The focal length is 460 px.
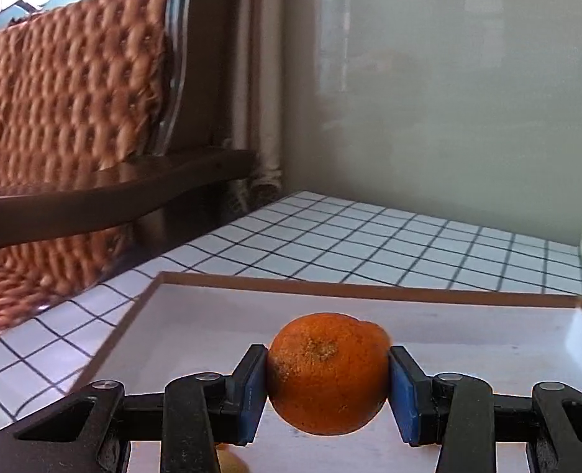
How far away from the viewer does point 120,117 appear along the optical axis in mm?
641

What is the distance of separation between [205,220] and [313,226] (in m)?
0.19

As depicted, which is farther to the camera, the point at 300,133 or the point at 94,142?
the point at 300,133

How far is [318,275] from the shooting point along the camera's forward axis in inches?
18.01

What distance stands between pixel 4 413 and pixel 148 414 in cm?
24.2

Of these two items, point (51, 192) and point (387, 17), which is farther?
point (387, 17)

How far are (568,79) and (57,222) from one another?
2.102 feet

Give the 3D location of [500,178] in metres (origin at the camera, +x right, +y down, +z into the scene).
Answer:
(0.293, -0.084, 0.602)

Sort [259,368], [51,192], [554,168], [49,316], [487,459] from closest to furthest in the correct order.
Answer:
[487,459]
[259,368]
[49,316]
[51,192]
[554,168]

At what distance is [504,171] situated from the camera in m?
0.60

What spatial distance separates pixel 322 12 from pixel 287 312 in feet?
1.74

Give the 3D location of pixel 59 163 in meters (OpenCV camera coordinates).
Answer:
(-0.396, -0.125, 0.715)

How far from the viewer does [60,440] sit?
0.258 ft

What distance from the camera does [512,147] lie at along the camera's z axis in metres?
0.58

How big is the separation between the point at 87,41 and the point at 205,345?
61.8 centimetres

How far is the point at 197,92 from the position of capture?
651 millimetres

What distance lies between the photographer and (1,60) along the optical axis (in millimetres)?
876

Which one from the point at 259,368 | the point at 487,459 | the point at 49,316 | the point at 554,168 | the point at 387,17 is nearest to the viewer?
the point at 487,459

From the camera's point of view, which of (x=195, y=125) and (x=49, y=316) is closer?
(x=49, y=316)

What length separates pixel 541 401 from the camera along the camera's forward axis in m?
0.08

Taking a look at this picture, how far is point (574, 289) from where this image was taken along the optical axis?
423 millimetres

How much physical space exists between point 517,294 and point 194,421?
0.30 meters

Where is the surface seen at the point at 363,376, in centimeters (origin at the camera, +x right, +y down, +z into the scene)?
(2.0, 3.9, 12.6)
